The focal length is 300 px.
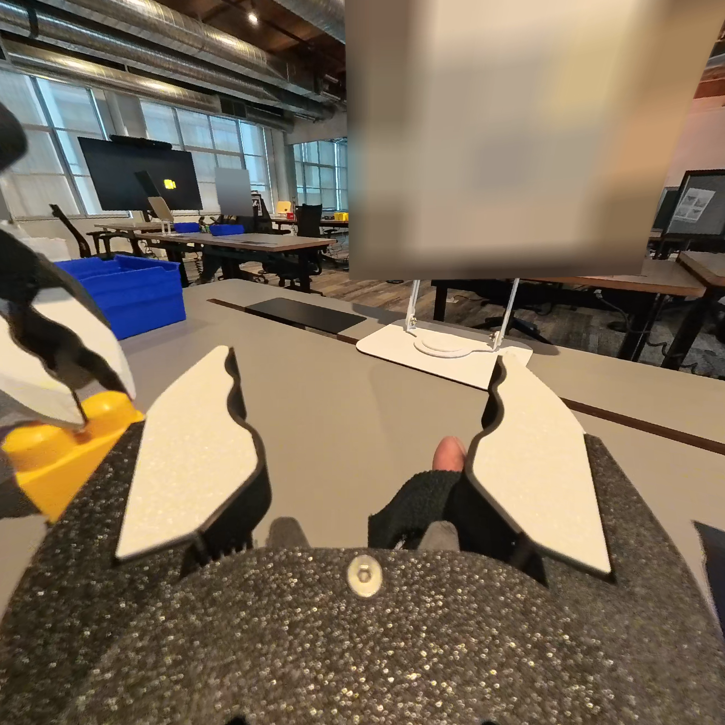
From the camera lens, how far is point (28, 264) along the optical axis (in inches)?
7.93

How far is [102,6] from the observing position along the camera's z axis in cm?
318.6

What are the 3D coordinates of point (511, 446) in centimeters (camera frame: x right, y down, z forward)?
(3.7, 2.1, 7.6)

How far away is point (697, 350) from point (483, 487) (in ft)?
10.946

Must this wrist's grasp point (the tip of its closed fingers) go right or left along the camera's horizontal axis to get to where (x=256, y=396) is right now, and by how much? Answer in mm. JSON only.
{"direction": "left", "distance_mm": 120}

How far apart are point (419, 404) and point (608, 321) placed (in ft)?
11.207

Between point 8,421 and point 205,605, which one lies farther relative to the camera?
point 8,421

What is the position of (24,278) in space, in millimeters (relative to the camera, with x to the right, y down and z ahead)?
(-218, -54, 196)

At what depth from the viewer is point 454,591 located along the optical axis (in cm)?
4.7

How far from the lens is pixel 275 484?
0.236 metres

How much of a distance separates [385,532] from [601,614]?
168 millimetres

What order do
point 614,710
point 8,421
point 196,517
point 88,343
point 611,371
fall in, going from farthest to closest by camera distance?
1. point 611,371
2. point 8,421
3. point 88,343
4. point 196,517
5. point 614,710

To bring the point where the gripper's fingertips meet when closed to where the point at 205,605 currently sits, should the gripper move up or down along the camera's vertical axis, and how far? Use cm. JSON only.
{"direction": "down", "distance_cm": 4.7}

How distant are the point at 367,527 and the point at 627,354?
6.345 ft

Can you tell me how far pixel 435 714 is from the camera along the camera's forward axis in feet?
0.120

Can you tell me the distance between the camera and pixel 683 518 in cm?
21.0

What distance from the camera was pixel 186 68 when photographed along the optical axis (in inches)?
177.06

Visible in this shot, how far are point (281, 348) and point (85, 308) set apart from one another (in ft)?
0.835

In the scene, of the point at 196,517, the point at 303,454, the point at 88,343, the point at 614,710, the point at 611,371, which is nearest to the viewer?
the point at 614,710

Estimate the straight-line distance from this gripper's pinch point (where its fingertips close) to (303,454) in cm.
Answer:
15.9

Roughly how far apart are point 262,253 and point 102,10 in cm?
343.5

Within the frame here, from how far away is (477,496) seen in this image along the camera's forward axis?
67 millimetres

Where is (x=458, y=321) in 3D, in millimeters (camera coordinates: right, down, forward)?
(908, -391, 2874)

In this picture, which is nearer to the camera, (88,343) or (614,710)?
(614,710)

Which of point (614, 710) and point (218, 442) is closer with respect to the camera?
point (614, 710)

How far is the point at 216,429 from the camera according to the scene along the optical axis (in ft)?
0.260

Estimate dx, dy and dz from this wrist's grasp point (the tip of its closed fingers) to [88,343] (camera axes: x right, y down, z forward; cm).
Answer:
(-18.0, -0.2, 5.8)
